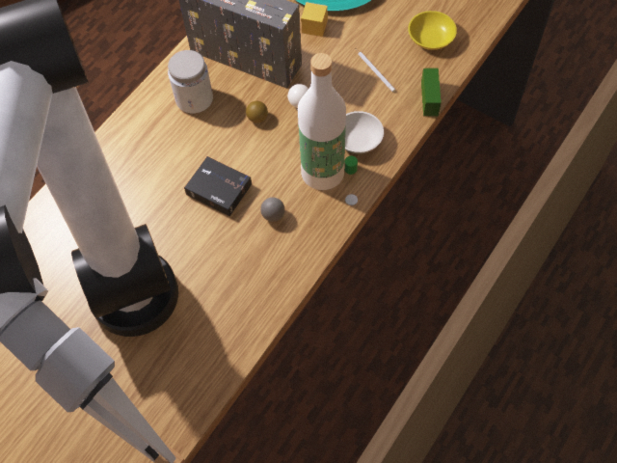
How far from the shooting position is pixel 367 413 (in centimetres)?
192.1

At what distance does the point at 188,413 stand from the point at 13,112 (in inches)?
22.40

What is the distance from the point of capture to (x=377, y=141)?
1.483 m

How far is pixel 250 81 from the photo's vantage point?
1570 millimetres

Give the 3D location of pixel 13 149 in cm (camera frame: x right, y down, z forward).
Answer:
(-31.5, -8.8, 89.3)

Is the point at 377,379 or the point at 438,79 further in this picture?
the point at 377,379

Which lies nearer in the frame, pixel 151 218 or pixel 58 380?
pixel 58 380

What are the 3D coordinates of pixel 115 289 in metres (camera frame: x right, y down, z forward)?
(-0.285, 0.086, 1.232)

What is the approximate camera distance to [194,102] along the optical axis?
150.4 cm

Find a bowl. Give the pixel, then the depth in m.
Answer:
(432, 30), 1.612 m

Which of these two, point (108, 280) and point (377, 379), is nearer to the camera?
point (108, 280)

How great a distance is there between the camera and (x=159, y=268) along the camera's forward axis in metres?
1.241

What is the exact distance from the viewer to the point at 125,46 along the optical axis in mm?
2443

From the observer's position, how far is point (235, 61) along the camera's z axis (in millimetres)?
1562

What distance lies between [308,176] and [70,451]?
58.3cm

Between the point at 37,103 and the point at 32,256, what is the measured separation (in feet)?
0.554

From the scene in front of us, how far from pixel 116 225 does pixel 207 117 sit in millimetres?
429

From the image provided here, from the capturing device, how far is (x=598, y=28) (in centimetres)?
243.5
